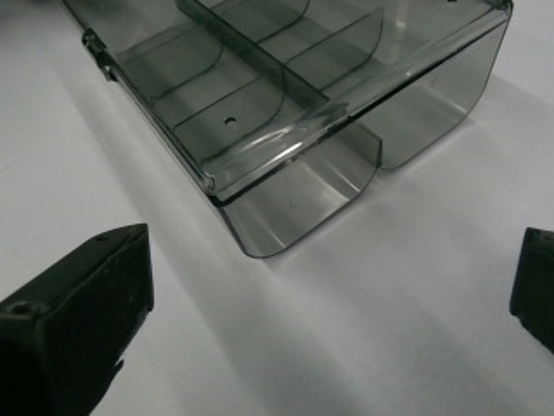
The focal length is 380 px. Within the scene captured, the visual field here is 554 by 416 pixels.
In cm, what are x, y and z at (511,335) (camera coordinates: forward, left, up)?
(11.2, -7.2, -3.9)

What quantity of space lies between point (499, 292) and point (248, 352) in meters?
0.085

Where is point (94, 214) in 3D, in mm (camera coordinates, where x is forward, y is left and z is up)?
(170, 81, -3)

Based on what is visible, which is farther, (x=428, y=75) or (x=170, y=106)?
(x=170, y=106)

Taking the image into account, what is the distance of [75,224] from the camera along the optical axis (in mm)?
168

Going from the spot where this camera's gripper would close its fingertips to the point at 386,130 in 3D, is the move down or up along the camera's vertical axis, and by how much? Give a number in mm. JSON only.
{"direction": "up", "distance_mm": 33}

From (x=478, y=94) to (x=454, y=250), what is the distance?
71 mm

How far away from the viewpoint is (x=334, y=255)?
13.8 centimetres

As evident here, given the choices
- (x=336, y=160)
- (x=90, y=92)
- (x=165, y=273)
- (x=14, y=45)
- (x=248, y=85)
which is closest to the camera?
(x=336, y=160)

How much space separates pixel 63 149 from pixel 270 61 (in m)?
0.117

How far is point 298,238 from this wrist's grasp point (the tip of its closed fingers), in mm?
33

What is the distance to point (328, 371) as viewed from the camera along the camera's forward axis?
116mm

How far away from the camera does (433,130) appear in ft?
0.497

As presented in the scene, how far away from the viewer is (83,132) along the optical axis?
20.4 centimetres

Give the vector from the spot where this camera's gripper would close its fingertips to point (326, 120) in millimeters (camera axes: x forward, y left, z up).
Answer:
(-1, -1, 32)

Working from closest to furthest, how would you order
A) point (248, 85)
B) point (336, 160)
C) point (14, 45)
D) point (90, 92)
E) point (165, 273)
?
point (336, 160) → point (165, 273) → point (248, 85) → point (90, 92) → point (14, 45)

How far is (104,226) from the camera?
16.4cm

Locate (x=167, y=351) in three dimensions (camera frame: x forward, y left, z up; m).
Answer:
(0.129, 0.037, -0.049)

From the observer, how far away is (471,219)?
0.137m

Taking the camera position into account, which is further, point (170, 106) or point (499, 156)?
point (170, 106)

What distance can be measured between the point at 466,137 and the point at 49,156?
0.202 metres

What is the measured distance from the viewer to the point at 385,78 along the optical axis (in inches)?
4.62

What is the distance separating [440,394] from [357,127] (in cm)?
8.3

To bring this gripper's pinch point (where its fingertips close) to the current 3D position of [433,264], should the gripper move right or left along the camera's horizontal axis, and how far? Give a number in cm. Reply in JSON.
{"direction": "right", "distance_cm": 4.2}

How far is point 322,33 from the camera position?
0.213m

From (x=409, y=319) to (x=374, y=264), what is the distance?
0.022m
